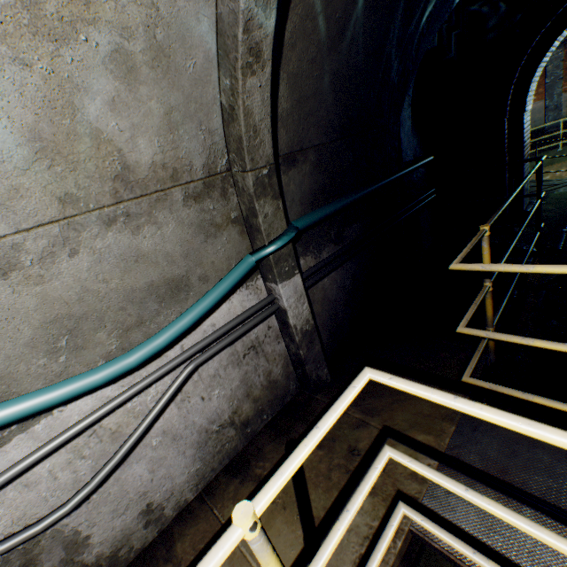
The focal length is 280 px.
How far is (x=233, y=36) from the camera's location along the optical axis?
1588mm

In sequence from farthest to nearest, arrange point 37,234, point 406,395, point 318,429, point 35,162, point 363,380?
point 406,395 > point 37,234 > point 35,162 > point 363,380 > point 318,429

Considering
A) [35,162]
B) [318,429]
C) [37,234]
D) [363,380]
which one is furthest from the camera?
[37,234]

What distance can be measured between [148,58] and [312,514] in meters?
2.92

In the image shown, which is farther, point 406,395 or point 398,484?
point 406,395

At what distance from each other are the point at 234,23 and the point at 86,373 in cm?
211

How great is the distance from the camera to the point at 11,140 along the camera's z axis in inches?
50.1

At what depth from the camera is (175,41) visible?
154cm

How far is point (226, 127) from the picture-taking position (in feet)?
6.45

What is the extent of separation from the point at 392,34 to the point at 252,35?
2.06 metres

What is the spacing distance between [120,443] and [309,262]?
2.16 meters

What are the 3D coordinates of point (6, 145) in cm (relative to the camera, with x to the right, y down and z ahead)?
(-124, -62, 127)

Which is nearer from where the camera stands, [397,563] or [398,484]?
[397,563]

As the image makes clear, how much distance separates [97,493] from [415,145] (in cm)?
619

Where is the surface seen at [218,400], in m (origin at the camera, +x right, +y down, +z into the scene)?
(-0.54, 0.97, 2.37)

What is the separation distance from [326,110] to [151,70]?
5.53ft

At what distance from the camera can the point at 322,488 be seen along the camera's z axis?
2.05 metres

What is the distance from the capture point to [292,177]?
2635 mm

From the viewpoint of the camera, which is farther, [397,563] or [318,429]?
[397,563]

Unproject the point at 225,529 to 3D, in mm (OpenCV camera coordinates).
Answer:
(-409, 1734, 1999)

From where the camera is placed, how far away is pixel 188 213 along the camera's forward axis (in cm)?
200

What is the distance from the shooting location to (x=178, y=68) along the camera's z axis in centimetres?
162

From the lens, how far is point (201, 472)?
7.59 ft
